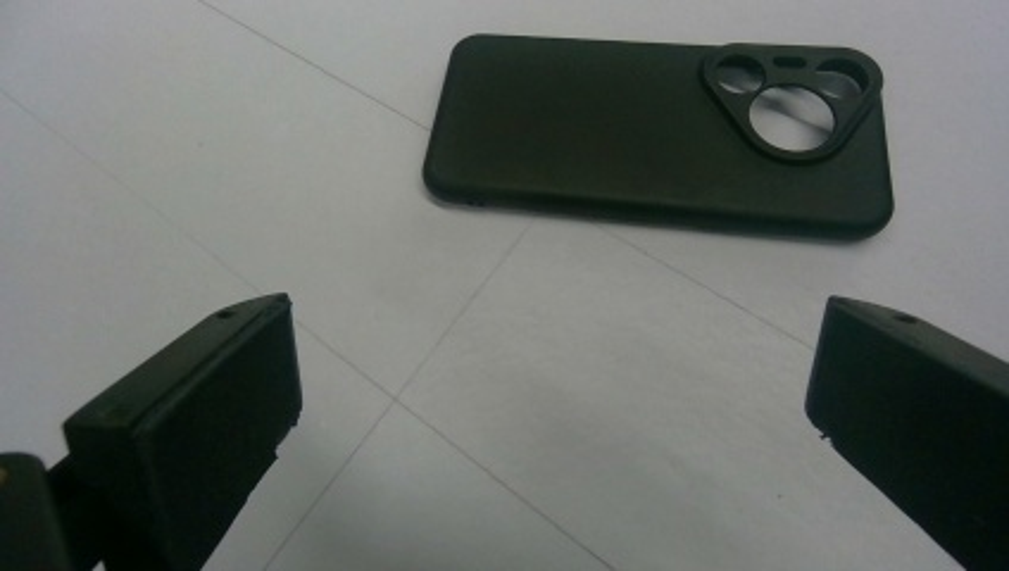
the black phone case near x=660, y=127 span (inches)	6
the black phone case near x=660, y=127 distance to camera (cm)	19
